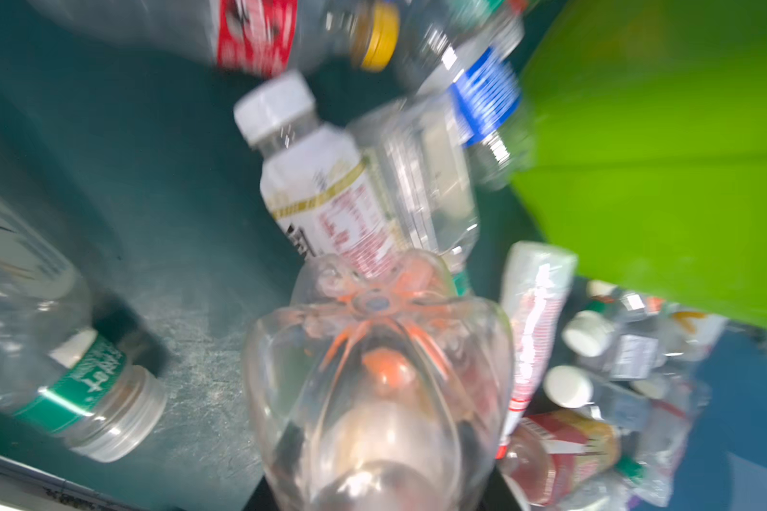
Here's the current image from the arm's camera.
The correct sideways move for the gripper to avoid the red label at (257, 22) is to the right.
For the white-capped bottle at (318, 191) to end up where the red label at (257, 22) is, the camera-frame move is 0.9 inches left, 2.5 inches up and 0.9 inches back.
